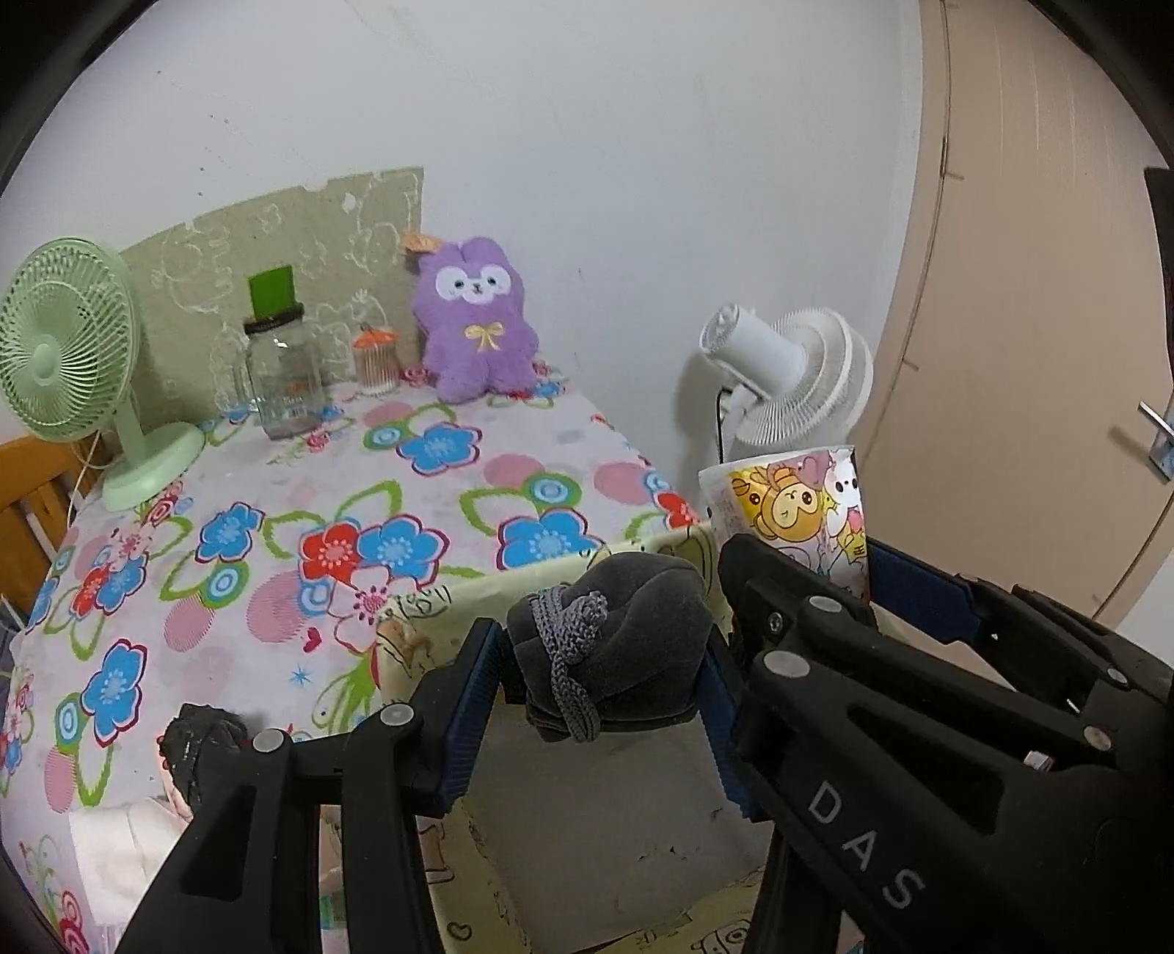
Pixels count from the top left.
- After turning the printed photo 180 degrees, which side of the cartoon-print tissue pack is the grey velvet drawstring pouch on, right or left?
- right
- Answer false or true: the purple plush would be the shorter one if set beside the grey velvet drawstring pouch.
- false
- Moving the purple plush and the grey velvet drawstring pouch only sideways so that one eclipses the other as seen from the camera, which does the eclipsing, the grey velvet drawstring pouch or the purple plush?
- the grey velvet drawstring pouch
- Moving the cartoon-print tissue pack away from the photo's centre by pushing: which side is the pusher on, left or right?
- left
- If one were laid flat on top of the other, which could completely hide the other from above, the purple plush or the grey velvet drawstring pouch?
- the purple plush
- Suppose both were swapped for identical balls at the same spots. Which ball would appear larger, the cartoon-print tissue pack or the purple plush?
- the cartoon-print tissue pack
